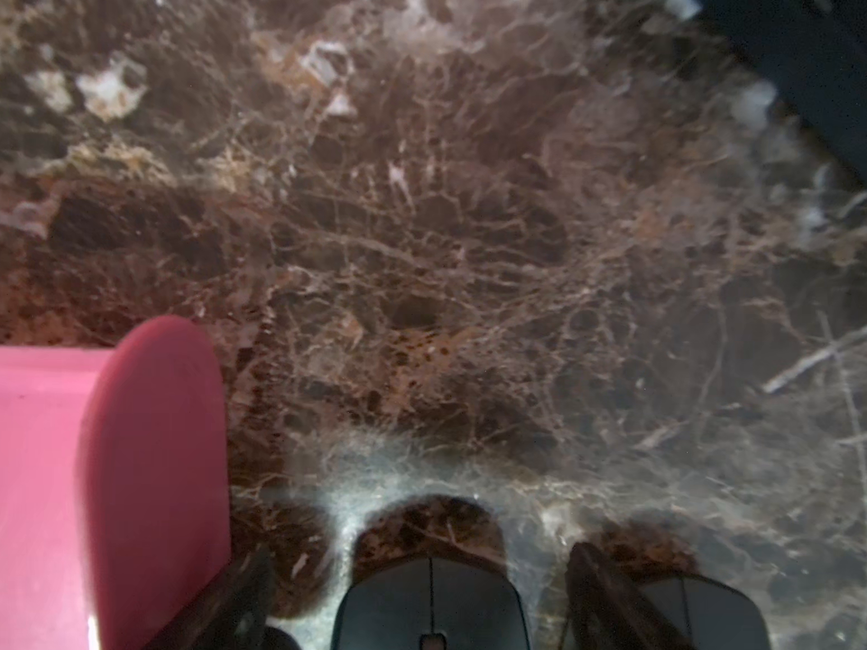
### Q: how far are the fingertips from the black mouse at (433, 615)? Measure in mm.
16 millimeters.

